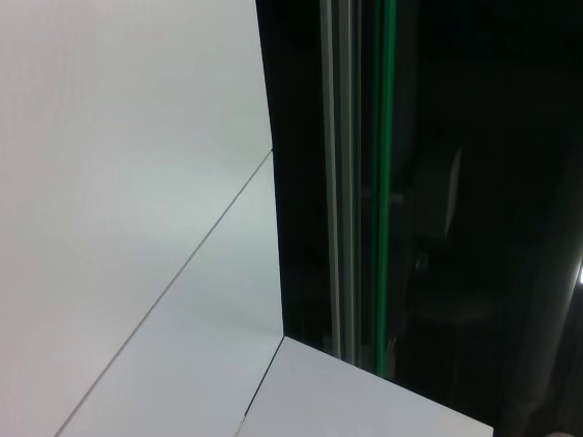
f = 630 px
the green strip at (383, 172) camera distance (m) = 2.535
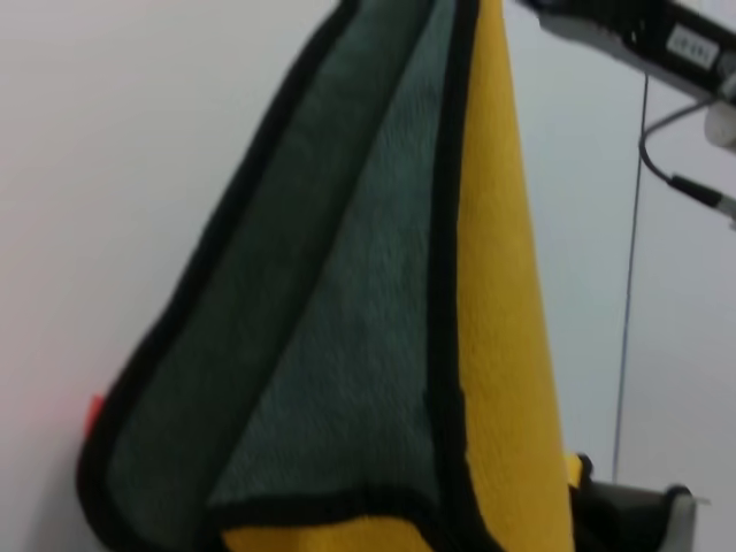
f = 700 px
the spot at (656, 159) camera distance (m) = 0.933
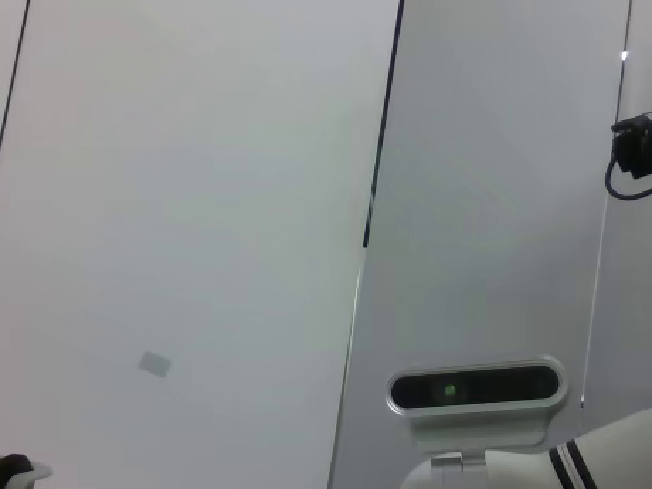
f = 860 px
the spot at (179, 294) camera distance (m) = 0.929
